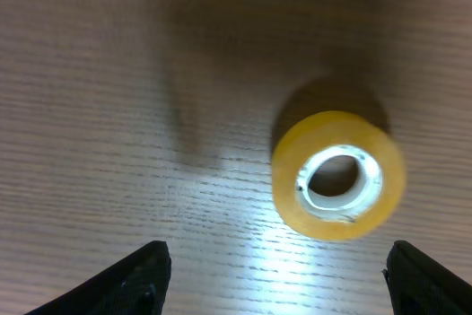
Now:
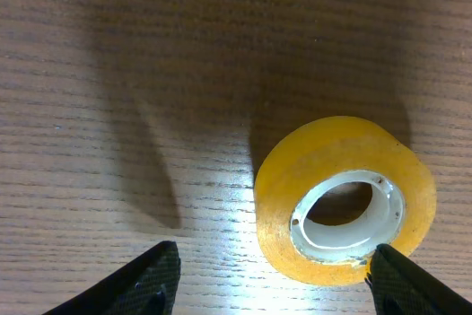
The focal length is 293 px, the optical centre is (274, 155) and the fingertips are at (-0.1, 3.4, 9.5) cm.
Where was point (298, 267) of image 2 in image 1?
[303, 223]
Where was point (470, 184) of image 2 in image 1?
[440, 169]
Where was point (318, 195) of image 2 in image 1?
[315, 166]
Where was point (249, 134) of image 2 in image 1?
[270, 122]
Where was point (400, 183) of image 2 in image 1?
[377, 157]
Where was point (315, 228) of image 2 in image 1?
[316, 196]
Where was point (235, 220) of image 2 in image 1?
[256, 190]
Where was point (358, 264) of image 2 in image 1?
[348, 222]
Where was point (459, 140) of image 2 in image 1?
[428, 133]
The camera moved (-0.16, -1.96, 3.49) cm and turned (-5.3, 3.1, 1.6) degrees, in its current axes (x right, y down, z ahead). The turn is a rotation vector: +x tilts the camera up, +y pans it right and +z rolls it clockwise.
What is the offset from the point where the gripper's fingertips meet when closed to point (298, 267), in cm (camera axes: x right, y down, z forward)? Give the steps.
In image 1: (303, 223)
Lens distortion: small
Corrected for the turn = (303, 223) rotated by (5.3, -3.1, -1.6) degrees = (288, 194)
Shift in y = 194 - 267 = -73 px
Pixels from centre = 194 - 155 = 39 px
Depth = (focal length * move down - pixels from centre * move ahead) / shift = (293 * (-1.96) - 39 * 3.49) / (-73) = (-574.28 - 136.11) / (-73) = -710.39 / (-73) = 9.7 cm
Right of the camera = (x - centre x) * depth / focal length = (298 - 274) * 9.7 / 293 = 0.8 cm
Down from the camera = (y - centre y) * depth / focal length = (267 - 155) * 9.7 / 293 = 3.7 cm
Offset = (right, down, depth) - fingertips = (0.8, 3.7, 9.7) - (-0.1, 3.4, 9.5) = (0.9, 0.3, 0.2) cm
Between the fingers? yes
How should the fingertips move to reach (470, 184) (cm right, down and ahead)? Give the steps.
In image 1: (440, 169)
Lens distortion: small
Corrected for the turn = (440, 169) rotated by (5.3, -3.1, -1.6) degrees = (420, 138)
Shift in x = 420 - 470 = -50 px
Pixels from centre = 420 - 274 = 146 px
Depth = (focal length * move right - pixels from centre * move ahead) / shift = (293 * (-0.16) - 146 * 3.49) / (-50) = (-46.88 - 509.54) / (-50) = -556.42 / (-50) = 11.1 cm
Right of the camera = (x - centre x) * depth / focal length = (470 - 274) * 11.1 / 293 = 7.4 cm
Down from the camera = (y - centre y) * depth / focal length = (184 - 155) * 11.1 / 293 = 1.1 cm
Offset = (right, down, depth) - fingertips = (7.4, 1.1, 11.1) - (-0.1, 3.4, 9.5) = (7.5, -2.3, 1.6) cm
Between the fingers? no
